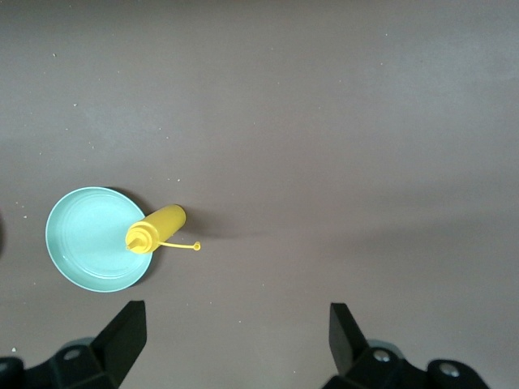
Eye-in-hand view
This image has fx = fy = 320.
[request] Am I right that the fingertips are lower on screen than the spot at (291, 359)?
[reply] No.
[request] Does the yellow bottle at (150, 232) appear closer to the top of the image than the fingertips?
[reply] Yes.
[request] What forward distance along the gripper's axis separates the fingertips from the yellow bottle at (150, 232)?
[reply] The yellow bottle at (150, 232): 26.8 centimeters.
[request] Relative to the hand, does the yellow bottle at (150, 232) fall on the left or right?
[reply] Going by the photo, left.
